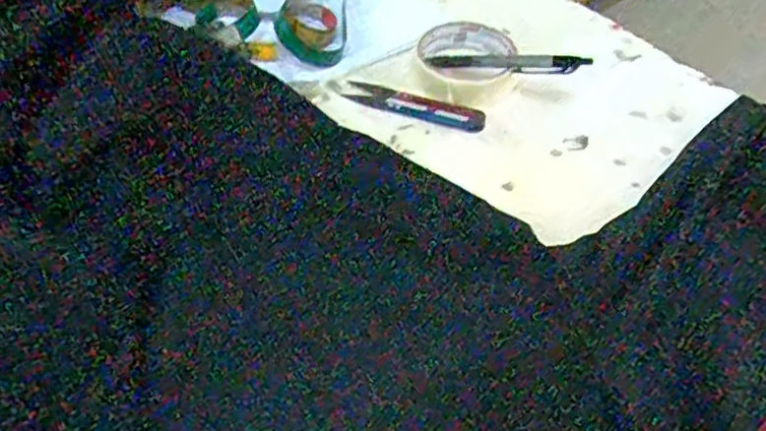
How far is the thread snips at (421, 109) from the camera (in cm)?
53.5
